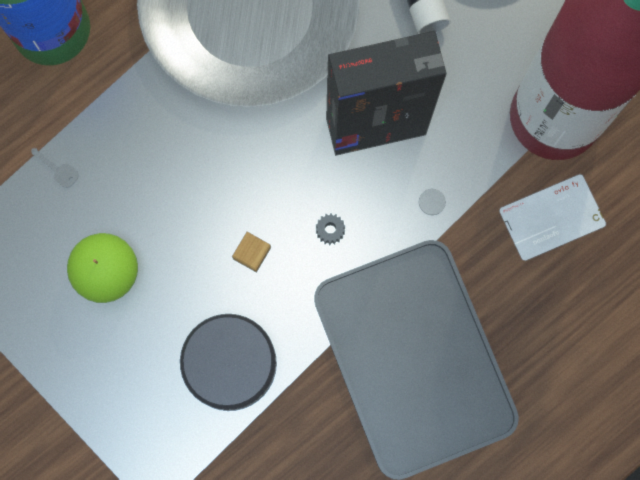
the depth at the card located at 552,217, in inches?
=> 42.6 inches
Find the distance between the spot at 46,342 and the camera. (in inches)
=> 41.7 inches
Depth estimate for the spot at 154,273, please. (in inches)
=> 42.2 inches
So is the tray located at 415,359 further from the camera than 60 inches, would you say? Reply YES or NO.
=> NO
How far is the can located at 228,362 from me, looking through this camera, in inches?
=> 40.2 inches
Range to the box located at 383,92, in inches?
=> 36.7 inches
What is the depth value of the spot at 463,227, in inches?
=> 42.5 inches
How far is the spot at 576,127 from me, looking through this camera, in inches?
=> 38.9 inches
